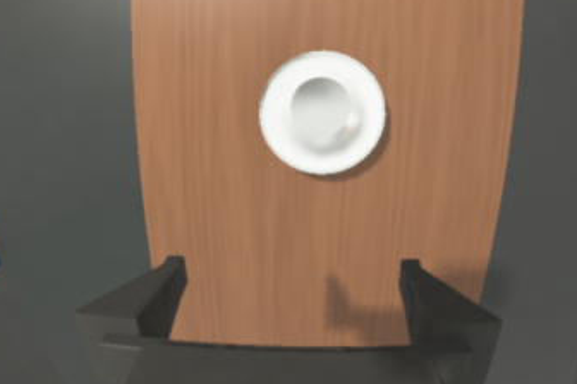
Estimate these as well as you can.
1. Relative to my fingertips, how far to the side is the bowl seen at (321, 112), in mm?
14 mm right.
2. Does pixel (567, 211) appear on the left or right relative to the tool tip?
Right.
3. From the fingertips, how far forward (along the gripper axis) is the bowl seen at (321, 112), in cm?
24.6 cm.
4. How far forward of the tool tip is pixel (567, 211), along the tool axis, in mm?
259 mm.
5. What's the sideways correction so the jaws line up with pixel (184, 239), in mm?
124 mm left.
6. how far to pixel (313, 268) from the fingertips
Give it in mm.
290 mm.
